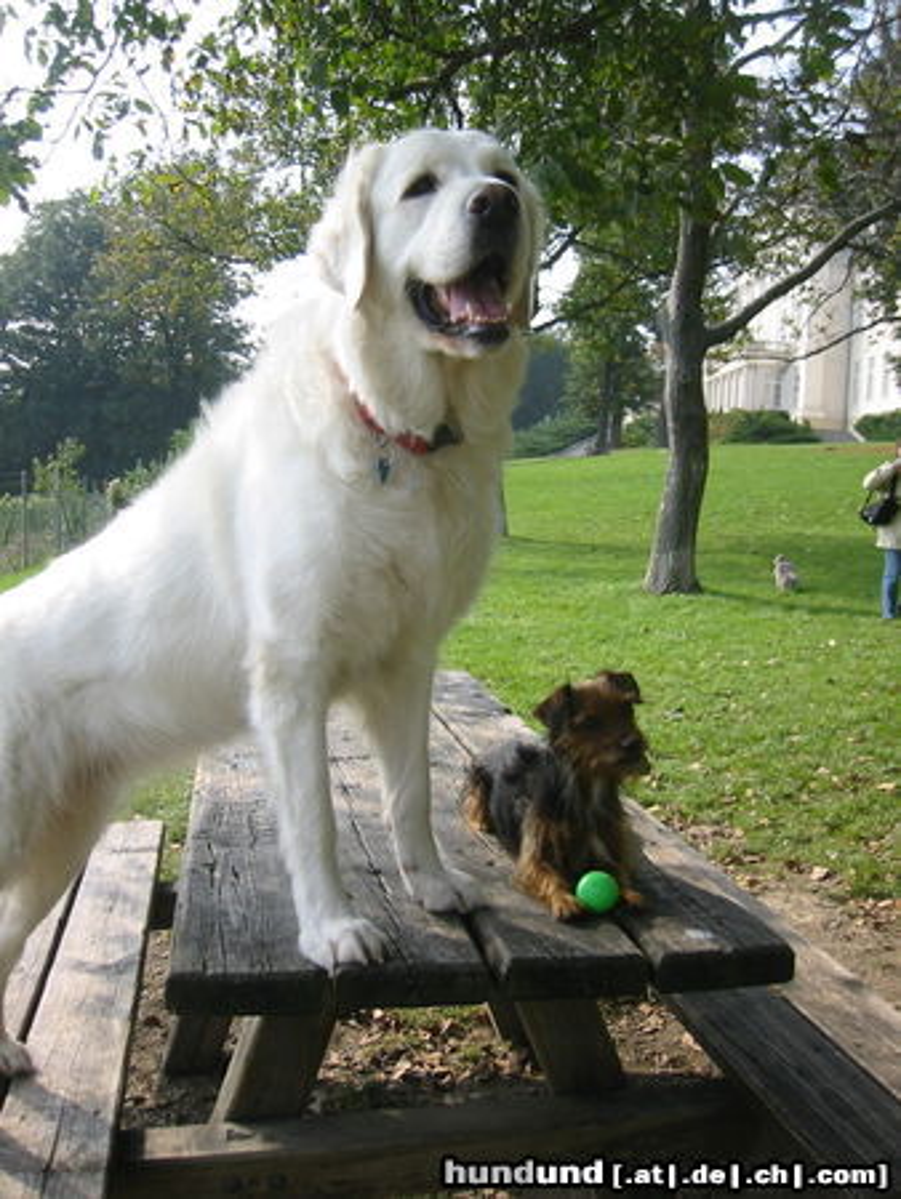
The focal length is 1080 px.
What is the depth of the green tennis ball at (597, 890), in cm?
252.3
